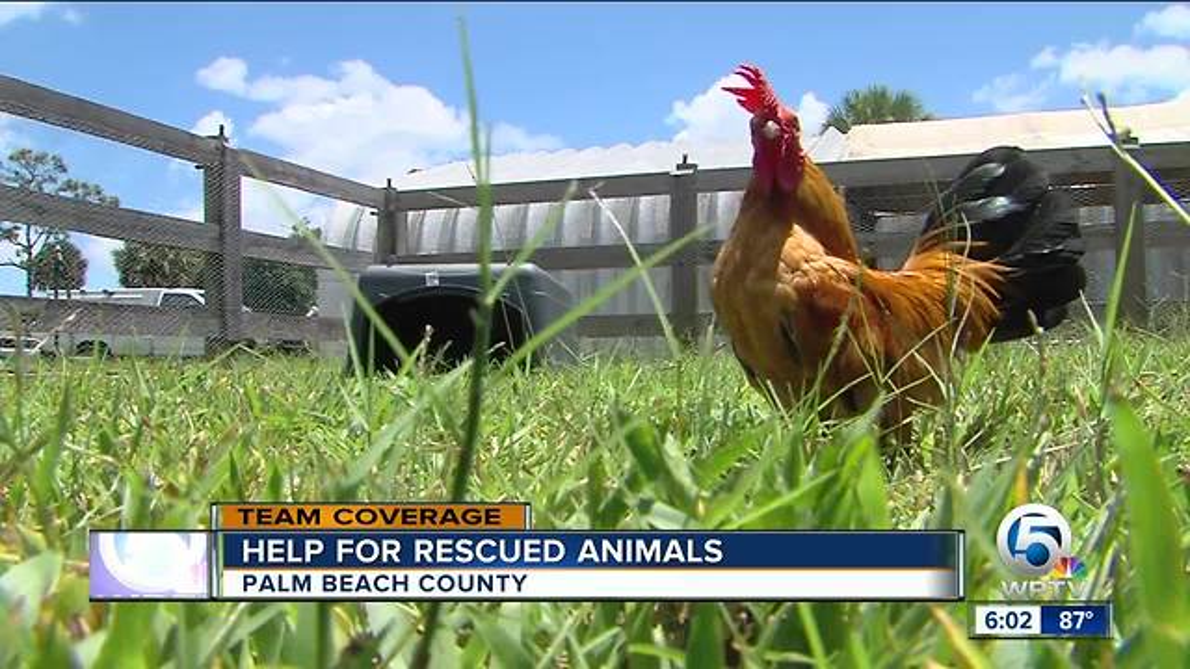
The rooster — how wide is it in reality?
Something like 0.40 m.

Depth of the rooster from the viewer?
Its depth is about 1.71 m.

